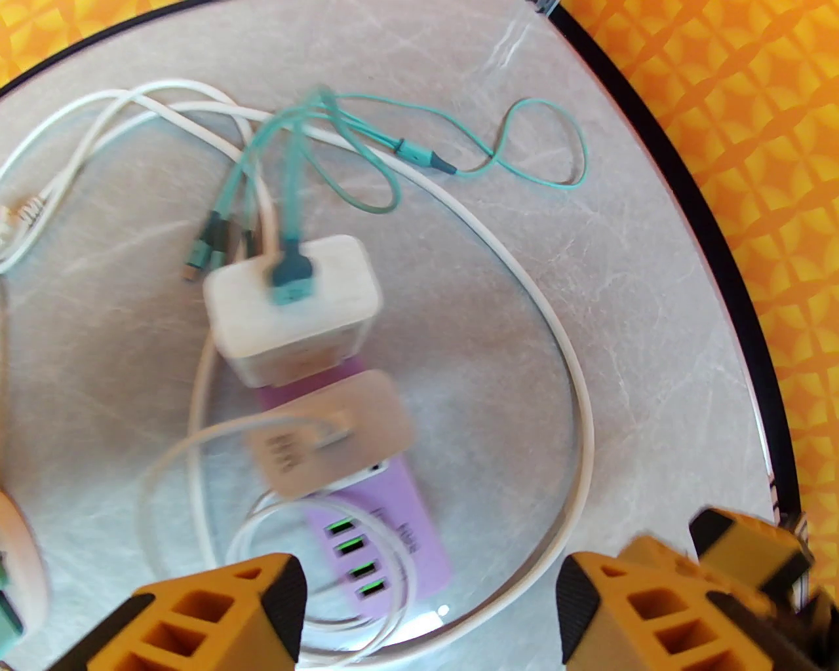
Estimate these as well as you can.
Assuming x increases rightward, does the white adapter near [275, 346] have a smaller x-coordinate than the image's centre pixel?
yes
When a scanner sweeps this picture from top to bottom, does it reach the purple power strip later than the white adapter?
yes
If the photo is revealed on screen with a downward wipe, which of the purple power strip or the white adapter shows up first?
the white adapter
